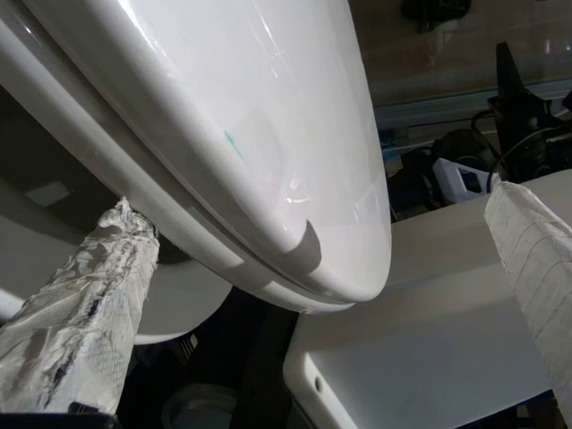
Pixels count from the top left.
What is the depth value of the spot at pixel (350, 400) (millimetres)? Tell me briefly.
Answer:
Around 329 millimeters.
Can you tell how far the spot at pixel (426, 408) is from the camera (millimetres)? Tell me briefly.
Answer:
329 millimeters from the camera.
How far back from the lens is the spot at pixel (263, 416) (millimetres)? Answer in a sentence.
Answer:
That's 309 millimeters.
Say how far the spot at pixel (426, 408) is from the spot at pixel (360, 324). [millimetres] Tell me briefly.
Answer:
Around 87 millimeters, point to point.
